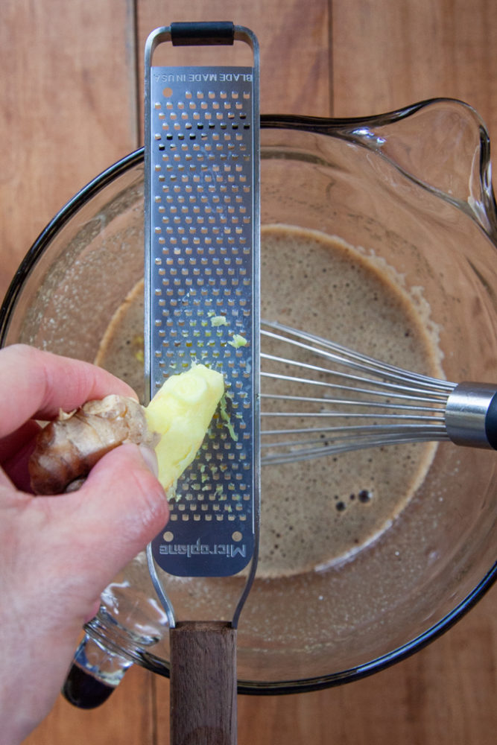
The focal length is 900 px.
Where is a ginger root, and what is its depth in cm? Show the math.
Position in the image: (129, 425)
Endpoints: (29, 467), (223, 392)
Span in the image = √((223 - 29)² + (467 - 392)²) = 208 px
Real span ≈ 6.7 cm
Distance = focal length × real span / span in the image = 900 × 6.7 / 208 = 29.0 cm
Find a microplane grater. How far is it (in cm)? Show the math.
Position in the image: (208, 292)
Endpoints: (193, 24), (215, 575)
Span in the image = √((215 - 193)² + (575 - 24)²) = 551 px
Real span ≈ 20.2 cm
Distance = focal length × real span / span in the image = 900 × 20.2 / 551 = 33.0 cm
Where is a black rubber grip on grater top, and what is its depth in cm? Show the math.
Position in the image: (202, 33)
Endpoints: (171, 34), (234, 32)
Span in the image = √((234 - 171)² + (34 - 32)²) = 63 px
Real span ≈ 2.3 cm
Distance = focal length × real span / span in the image = 900 × 2.3 / 63 = 32.9 cm
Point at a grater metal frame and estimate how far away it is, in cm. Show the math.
Position in the image: (220, 345)
Endpoints: (207, 23), (234, 617)
Span in the image = √((234 - 207)² + (617 - 23)²) = 595 px
Real span ≈ 21.7 cm
Distance = focal length × real span / span in the image = 900 × 21.7 / 595 = 32.8 cm
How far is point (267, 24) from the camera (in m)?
0.411
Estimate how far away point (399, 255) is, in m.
0.405
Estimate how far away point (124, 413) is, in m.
0.288
